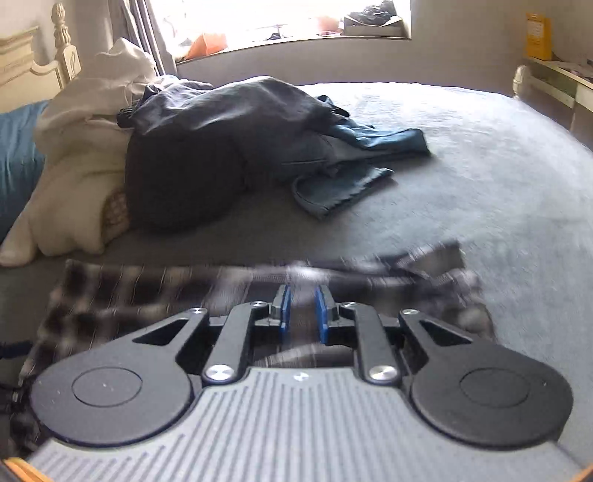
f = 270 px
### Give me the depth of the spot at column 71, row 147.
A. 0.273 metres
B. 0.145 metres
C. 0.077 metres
A

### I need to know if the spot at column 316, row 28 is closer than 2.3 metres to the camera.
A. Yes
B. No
A

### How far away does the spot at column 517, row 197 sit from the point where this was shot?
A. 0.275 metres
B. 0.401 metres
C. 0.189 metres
A

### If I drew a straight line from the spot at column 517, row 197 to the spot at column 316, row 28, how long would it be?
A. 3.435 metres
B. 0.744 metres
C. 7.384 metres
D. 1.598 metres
D

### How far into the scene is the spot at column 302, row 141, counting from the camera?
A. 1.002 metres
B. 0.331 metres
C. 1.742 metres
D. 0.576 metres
B

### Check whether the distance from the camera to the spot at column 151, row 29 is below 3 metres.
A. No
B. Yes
B

